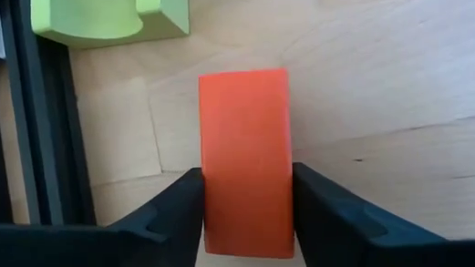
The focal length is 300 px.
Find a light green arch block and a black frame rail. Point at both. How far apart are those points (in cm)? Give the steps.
Light green arch block: at (110, 2), depth ≈ 13.3 cm
Black frame rail: at (41, 125), depth ≈ 14.0 cm
Difference across the image ≈ 6.6 cm
Depth difference = 14.0 - 13.3 = 0.7 cm
Straight-line distance = sqrt(difference across the image^2 + depth difference^2) = sqrt(6.6^2 + 0.7^2) = 6.6 cm
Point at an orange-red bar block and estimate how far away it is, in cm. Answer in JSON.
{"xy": [246, 158], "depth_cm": 9.5}
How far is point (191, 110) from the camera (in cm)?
14.0
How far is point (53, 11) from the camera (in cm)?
12.5
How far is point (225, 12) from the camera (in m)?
0.135
